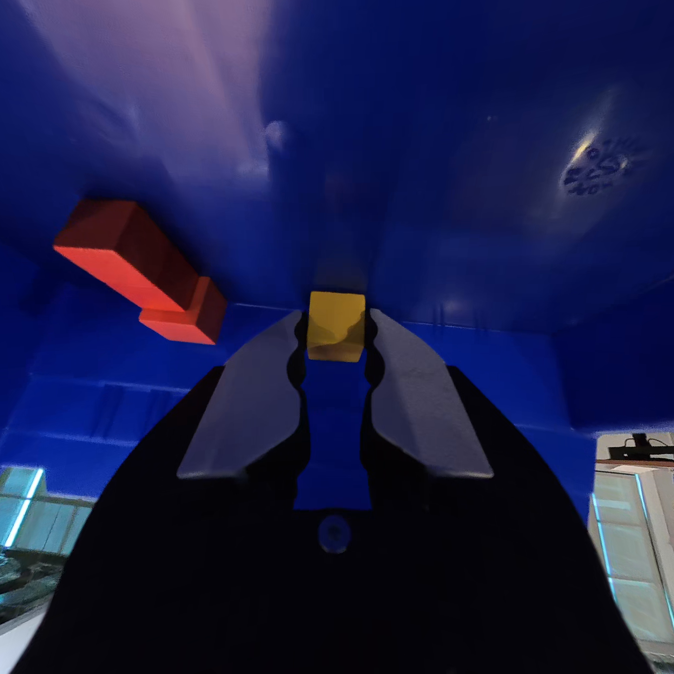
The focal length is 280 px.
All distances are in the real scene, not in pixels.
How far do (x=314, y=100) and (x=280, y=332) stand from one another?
2.79 inches

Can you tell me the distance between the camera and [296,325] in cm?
11.4

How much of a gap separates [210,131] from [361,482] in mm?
137

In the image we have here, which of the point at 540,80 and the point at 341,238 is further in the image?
the point at 341,238

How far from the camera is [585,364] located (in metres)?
0.13

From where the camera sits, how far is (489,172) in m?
0.07

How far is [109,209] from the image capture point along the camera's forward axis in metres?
0.09

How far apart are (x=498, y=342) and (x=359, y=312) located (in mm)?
78

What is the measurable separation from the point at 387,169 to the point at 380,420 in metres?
0.07

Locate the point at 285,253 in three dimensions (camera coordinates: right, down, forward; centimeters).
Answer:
(-2.0, -3.2, 10.9)

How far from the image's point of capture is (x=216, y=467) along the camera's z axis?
63 mm

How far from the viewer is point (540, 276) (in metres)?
0.10

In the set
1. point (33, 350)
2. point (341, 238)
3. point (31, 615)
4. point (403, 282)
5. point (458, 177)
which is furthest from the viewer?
point (31, 615)

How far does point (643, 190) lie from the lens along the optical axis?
70 mm

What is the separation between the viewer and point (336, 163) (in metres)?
0.07

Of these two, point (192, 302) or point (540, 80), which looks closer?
point (540, 80)

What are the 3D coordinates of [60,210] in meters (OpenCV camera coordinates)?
(-0.096, -0.044, 0.098)

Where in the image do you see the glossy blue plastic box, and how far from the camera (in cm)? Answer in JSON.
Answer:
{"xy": [456, 164], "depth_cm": 6.9}

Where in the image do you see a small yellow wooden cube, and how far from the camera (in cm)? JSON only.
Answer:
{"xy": [335, 324], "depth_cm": 12.4}
